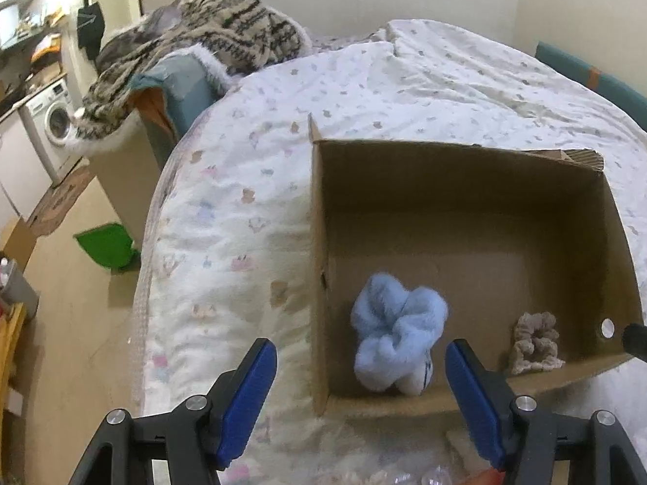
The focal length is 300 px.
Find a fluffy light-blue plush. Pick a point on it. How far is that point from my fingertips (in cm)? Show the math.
Where the fingertips would meet: at (360, 341), depth ≈ 13.1 cm
Fluffy light-blue plush: at (398, 326), depth ≈ 20.1 cm
Ahead = object depth - fingertip depth = 20.1 - 13.1 = 7.0 cm
Right of the fingertips ≈ 2.6 cm
Down from the fingertips ≈ 0.9 cm
Distance = √(ahead² + right² + down²) = √(7.0² + 2.6² + 0.9²) = 7.5 cm
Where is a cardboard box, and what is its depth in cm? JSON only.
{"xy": [509, 233], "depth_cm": 30.4}
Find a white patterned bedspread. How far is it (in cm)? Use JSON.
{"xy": [227, 264], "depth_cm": 30.0}
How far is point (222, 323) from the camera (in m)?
0.264
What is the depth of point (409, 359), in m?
0.183
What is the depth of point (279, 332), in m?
0.270
